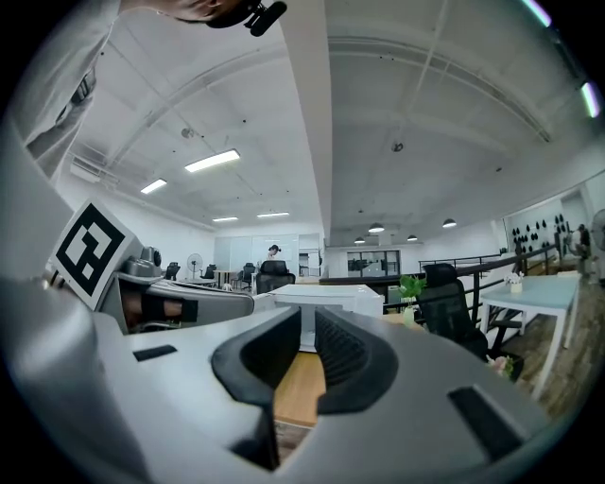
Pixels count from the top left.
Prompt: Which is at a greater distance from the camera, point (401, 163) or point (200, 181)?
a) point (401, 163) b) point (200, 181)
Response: b

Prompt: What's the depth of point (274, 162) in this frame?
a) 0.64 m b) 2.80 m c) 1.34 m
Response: b

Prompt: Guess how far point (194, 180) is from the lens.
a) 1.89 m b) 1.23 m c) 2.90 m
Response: c

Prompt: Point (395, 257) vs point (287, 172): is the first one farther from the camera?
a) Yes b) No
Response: a

